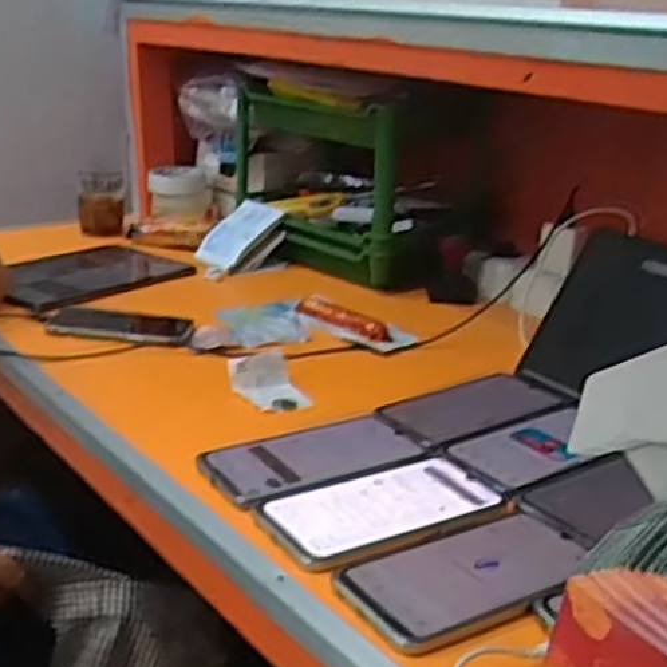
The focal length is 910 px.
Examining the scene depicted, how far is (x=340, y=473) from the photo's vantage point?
26.17 inches

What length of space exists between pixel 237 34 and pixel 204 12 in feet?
0.19

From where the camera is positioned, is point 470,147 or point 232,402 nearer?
point 232,402

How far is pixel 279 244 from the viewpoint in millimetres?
1185

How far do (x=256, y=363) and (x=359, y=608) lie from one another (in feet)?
1.10

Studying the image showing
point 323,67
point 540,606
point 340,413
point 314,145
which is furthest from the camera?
point 314,145

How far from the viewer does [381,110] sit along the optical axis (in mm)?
1030

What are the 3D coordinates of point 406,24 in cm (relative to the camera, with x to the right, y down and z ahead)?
(7.7, -32.6, 98.1)

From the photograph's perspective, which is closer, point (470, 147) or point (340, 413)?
point (340, 413)

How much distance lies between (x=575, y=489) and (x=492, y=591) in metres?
0.16

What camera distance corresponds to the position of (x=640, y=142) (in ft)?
3.23

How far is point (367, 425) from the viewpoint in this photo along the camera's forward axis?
751 millimetres

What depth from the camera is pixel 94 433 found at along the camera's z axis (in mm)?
706

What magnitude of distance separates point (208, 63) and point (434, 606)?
3.116ft

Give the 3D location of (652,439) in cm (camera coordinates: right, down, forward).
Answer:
(18.1, 6.1, 52.7)

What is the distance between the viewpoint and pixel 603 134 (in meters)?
0.98

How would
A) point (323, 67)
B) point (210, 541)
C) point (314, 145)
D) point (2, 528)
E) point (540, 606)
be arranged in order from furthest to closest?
point (314, 145)
point (323, 67)
point (2, 528)
point (210, 541)
point (540, 606)

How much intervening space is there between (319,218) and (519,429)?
0.56 m

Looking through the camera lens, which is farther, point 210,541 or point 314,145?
point 314,145

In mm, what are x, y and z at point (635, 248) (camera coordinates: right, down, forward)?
(267, -75, 827)

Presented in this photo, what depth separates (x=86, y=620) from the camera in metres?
0.76

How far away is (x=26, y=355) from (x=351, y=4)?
0.53m

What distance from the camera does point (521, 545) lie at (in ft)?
1.96
